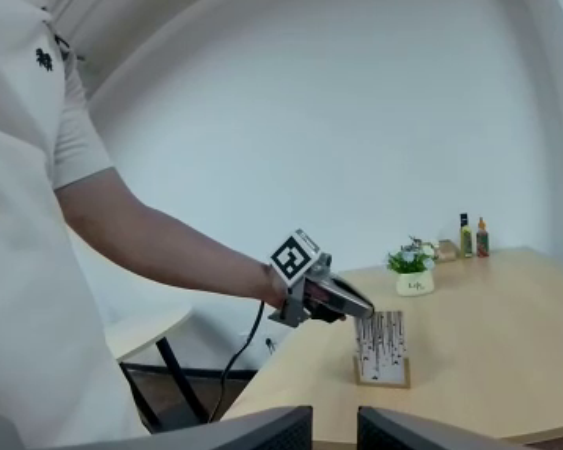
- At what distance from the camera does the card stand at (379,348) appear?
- 13.0 in.
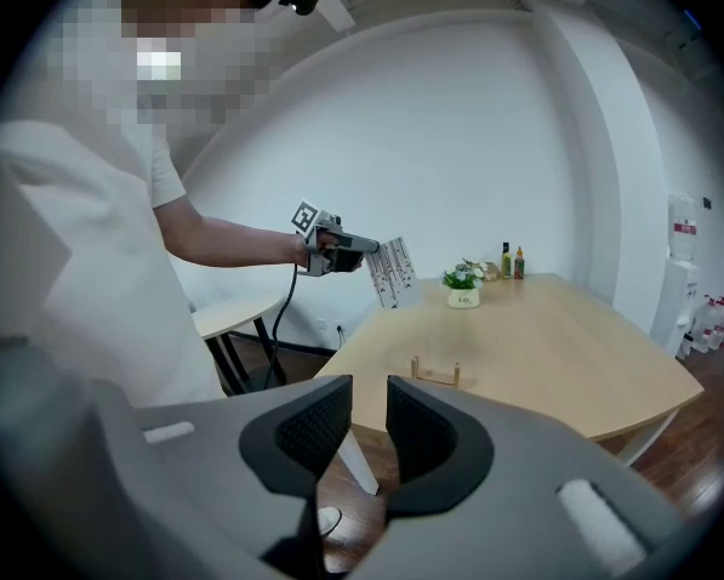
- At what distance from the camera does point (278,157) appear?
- 48.3 in.
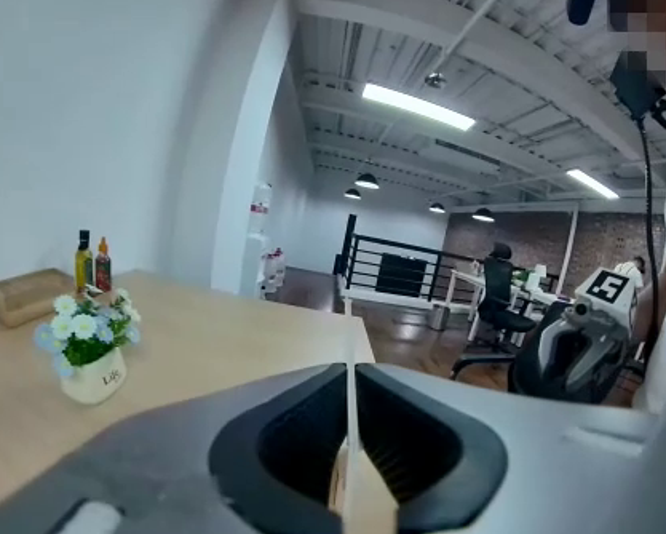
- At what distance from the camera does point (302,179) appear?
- 151.6 in.
